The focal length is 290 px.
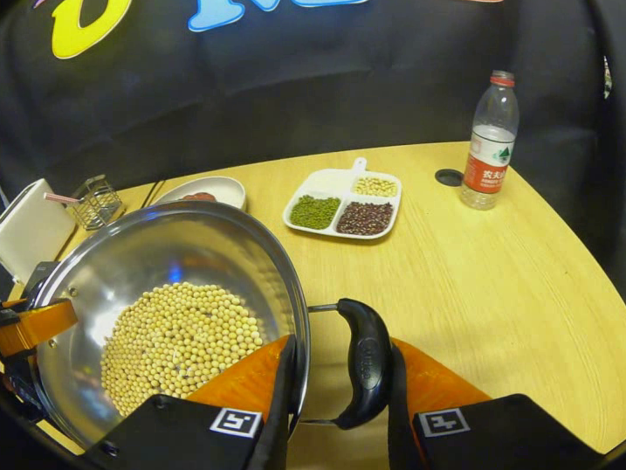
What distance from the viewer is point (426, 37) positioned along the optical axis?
389 millimetres

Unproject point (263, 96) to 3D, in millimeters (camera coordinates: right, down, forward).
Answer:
(-108, -318, 507)

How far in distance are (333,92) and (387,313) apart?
473 millimetres

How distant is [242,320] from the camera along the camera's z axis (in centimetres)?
20.4

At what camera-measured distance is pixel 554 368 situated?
0.552ft

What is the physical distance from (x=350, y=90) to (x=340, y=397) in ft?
1.863

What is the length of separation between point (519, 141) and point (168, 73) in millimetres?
837

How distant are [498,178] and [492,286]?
0.567 ft

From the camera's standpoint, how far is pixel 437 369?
94mm

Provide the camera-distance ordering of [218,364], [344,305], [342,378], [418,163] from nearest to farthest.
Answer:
[344,305], [218,364], [342,378], [418,163]

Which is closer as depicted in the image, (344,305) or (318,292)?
(344,305)

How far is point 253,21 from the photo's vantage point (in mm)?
383

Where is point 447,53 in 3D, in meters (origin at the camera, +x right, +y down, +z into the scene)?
(0.263, -0.415, 0.409)

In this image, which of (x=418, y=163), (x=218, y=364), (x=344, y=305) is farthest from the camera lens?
(x=418, y=163)

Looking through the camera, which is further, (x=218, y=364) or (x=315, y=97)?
(x=315, y=97)

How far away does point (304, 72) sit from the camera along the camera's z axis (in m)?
0.467

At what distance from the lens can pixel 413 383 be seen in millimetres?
87

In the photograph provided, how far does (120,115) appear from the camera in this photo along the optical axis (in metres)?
0.516

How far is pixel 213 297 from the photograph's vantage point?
8.88 inches

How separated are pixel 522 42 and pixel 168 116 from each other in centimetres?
83.3

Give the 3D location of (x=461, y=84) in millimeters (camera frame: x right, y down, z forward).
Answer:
(307, -361, 454)

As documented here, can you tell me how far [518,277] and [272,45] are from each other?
596mm

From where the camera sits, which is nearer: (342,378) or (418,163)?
(342,378)
